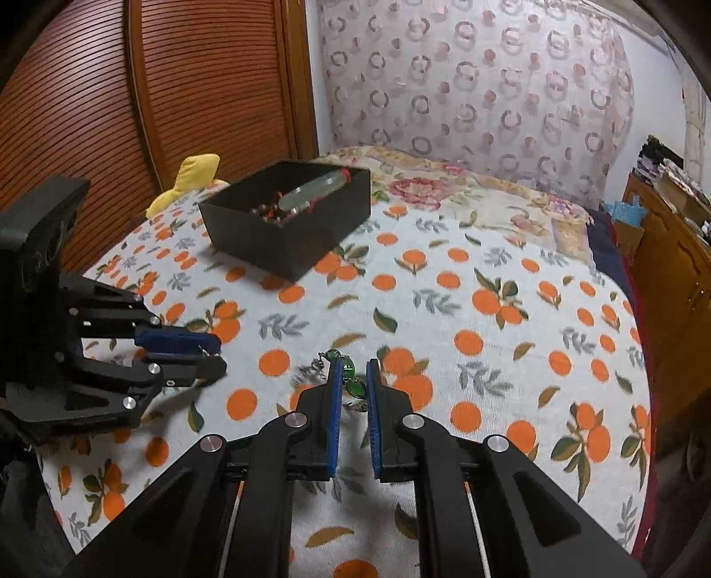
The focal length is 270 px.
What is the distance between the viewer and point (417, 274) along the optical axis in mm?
223

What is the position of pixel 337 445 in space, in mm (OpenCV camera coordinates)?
(-5, 44, 75)

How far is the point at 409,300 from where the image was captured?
20.3cm

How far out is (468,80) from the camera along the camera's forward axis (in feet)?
4.170

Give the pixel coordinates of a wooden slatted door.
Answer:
(133, 111)

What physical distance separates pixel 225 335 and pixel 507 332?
0.207m

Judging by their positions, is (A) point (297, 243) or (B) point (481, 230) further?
(B) point (481, 230)

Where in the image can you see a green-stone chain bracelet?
(356, 388)

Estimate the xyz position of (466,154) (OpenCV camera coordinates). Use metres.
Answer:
(0.814, -1.046, 1.659)

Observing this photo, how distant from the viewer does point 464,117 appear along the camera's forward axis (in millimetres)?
1474

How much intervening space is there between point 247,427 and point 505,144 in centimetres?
207.3

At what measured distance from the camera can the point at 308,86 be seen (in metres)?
1.662

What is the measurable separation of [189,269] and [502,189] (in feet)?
4.008

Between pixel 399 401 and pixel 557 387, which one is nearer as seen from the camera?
pixel 399 401

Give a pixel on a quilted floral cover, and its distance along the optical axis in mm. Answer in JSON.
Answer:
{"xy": [489, 200], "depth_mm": 942}

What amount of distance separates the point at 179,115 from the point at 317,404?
1034 mm

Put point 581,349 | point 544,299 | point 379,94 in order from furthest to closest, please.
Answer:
point 379,94 > point 544,299 > point 581,349

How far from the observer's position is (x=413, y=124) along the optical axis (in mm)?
1687

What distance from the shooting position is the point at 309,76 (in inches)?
64.02

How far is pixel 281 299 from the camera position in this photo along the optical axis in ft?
0.693
